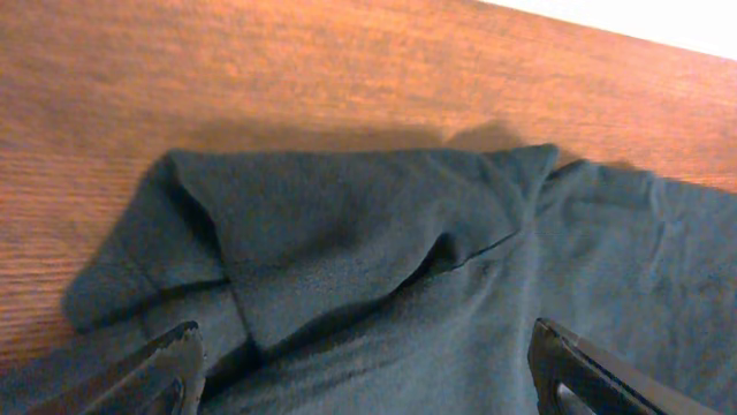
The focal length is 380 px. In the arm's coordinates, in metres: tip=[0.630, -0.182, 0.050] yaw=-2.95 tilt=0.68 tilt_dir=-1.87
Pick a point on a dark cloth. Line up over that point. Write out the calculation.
Dark cloth: pixel (364, 270)
Going straight down, the gripper lands at: (330, 320)
Error right in the picture ≈ 0.010 m
Error up in the picture ≈ 0.016 m
Picture right, in the arm's axes = (cos(yaw), sin(yaw)) = (cos(-2.95), sin(-2.95)) = (-0.982, -0.190)
Picture up, in the arm's axes = (-sin(yaw), cos(yaw)) = (0.190, -0.982)
Move = error right · picture right + error up · picture up = 0.010 · (-0.982, -0.190) + 0.016 · (0.190, -0.982) = (-0.007, -0.018) m
Target = tip + move = (0.630, -0.182) + (-0.007, -0.018) = (0.623, -0.200) m
Distance to move = √((-0.007)² + (-0.018)²) = 0.019 m
Already lined up (within 0.02 m)? 0.019 < 0.02, so yes
